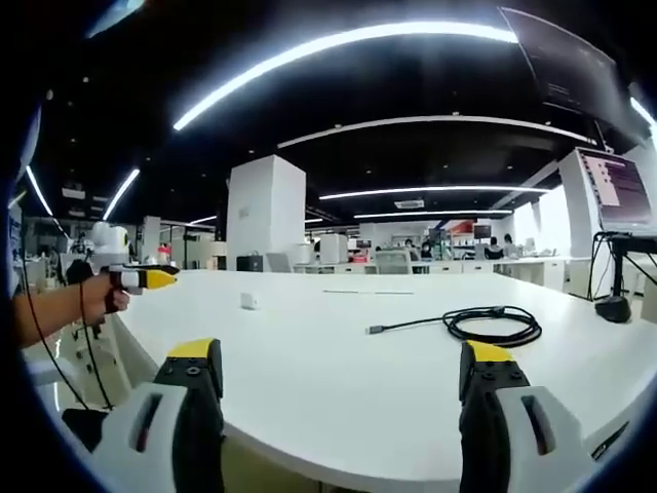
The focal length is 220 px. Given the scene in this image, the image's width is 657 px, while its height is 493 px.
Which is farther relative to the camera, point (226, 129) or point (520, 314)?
point (226, 129)

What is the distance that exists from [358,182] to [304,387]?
5.098m

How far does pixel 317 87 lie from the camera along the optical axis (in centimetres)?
206.1

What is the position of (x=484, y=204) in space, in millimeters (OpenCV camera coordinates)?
(4243, -1357, 5312)

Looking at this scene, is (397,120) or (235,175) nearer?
(397,120)

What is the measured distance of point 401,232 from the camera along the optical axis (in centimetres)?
575.7

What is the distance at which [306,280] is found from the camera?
987 mm

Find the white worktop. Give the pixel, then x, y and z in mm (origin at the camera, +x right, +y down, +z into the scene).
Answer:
(339, 359), at (-2, 125, 227)

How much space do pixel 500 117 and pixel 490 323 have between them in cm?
332.7

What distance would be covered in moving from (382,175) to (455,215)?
8.395ft

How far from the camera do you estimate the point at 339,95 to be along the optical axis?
220.1 centimetres

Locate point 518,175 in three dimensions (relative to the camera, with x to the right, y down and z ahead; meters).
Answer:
(4.078, -1.731, 3.483)

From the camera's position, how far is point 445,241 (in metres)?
5.730

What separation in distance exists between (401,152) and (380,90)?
156.6 cm

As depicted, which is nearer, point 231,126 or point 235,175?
point 231,126

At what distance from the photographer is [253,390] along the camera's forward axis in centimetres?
15.3

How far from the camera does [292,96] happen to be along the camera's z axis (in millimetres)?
2169

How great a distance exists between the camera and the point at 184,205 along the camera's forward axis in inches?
198.79
